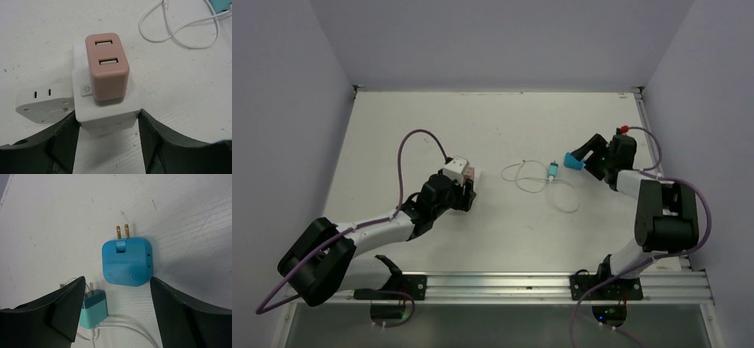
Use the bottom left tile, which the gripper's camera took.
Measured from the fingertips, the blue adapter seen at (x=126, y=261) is 0.029 metres away.
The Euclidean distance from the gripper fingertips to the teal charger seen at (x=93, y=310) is 0.079 metres.
